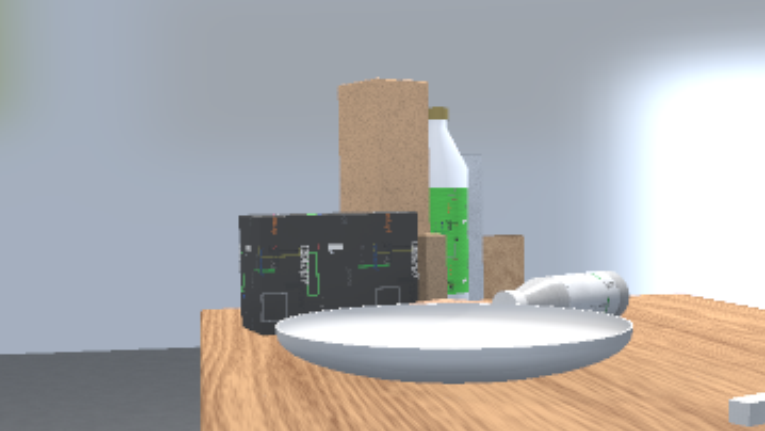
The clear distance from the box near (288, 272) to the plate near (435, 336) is 0.073 meters.
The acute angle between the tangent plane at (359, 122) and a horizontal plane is 90°.
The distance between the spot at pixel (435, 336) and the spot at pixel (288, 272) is 0.149 meters.
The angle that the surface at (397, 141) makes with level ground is 90°.
